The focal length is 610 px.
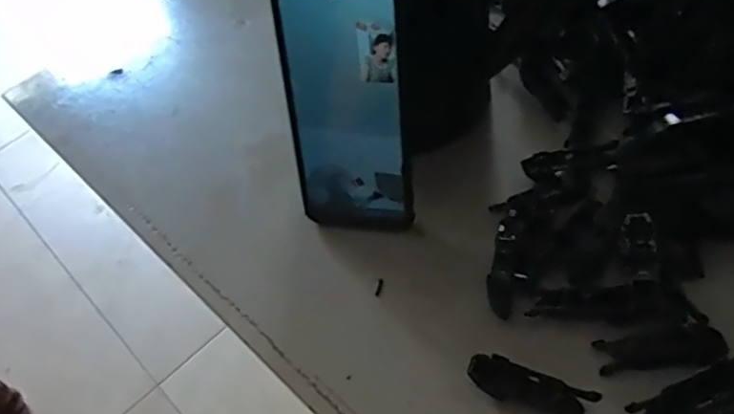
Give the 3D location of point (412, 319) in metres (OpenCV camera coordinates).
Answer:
(0.030, 0.073, 0.389)

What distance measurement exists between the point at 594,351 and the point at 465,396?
0.081m

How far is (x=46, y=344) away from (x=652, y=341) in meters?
1.071

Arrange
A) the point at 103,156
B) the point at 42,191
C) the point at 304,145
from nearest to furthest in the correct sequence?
the point at 304,145, the point at 103,156, the point at 42,191

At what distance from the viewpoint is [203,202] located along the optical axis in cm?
49.1

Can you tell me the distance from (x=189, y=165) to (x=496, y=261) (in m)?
0.279

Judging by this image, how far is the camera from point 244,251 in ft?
1.480

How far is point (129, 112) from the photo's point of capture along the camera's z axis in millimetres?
580

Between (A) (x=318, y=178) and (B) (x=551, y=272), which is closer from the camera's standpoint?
(B) (x=551, y=272)

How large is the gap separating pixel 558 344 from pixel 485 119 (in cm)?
20.1

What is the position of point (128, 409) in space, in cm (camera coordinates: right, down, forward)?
(-38.6, 32.9, 100.2)

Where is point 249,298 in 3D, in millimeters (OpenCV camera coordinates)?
(-80, 63, 421)

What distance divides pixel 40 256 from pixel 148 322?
0.355 meters

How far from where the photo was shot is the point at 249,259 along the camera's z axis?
0.445m

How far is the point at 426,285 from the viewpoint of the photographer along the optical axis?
40.4 centimetres

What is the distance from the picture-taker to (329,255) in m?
0.432

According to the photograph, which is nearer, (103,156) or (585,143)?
(585,143)

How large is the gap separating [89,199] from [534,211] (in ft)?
3.619

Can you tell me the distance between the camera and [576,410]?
1.090ft

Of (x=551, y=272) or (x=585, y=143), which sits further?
(x=585, y=143)

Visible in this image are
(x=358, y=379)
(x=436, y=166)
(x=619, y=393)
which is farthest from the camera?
(x=436, y=166)

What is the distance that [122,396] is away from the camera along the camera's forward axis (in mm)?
1022

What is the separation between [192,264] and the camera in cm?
44.7
